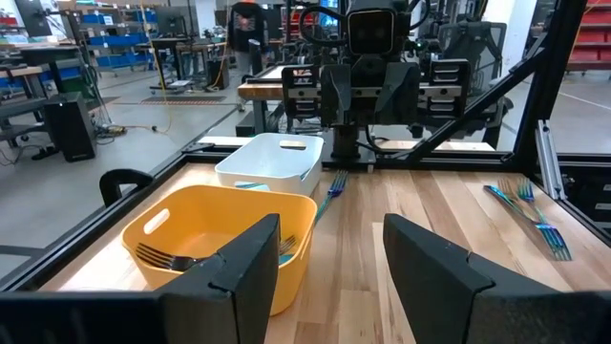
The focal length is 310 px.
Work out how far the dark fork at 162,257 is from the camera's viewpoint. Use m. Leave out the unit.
0.386
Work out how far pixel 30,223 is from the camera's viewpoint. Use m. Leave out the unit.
2.096
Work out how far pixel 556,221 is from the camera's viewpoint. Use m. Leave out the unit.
0.477
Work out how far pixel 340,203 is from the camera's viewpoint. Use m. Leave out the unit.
0.544
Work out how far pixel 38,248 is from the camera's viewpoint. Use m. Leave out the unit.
1.846
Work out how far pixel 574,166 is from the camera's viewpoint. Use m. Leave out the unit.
0.609
